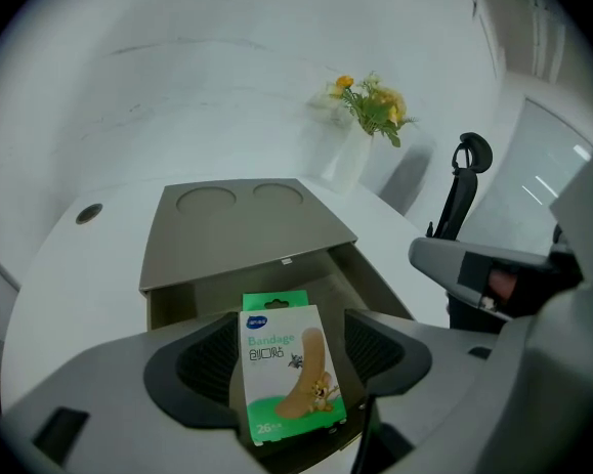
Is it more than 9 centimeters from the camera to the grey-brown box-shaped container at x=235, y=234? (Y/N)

Y

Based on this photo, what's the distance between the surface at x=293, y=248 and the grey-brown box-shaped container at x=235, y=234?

6.0 centimeters

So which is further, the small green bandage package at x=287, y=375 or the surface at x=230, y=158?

the surface at x=230, y=158

